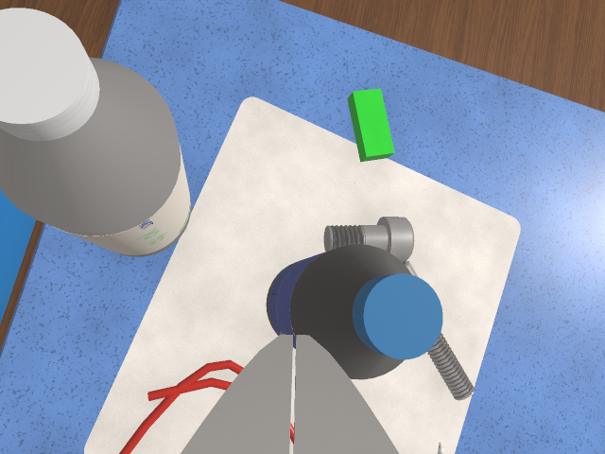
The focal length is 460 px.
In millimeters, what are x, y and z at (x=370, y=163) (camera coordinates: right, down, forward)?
(50, -47, 338)

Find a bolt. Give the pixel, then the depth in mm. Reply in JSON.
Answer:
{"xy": [378, 235], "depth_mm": 305}

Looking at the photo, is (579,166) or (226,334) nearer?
(226,334)

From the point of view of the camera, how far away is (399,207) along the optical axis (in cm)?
33.8

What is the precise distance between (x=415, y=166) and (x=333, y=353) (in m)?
0.195

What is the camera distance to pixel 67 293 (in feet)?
0.941

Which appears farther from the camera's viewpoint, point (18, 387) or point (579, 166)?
point (579, 166)

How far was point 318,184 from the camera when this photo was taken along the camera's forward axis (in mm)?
328

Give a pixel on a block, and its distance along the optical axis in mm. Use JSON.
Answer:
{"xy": [371, 125], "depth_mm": 328}

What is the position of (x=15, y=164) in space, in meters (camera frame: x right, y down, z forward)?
(-0.089, -0.019, 0.143)

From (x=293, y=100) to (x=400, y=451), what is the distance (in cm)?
25.5

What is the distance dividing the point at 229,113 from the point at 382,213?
5.11 inches

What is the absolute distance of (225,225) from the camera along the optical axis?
1.021 feet

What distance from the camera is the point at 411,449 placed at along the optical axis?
0.316 metres

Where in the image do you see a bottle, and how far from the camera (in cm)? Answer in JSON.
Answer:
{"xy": [350, 310], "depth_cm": 17.9}

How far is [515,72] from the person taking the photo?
1439 millimetres

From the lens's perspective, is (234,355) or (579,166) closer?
(234,355)

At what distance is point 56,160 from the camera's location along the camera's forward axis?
0.137 meters

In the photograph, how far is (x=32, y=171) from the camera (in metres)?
0.142

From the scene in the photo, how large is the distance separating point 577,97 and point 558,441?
4.736ft
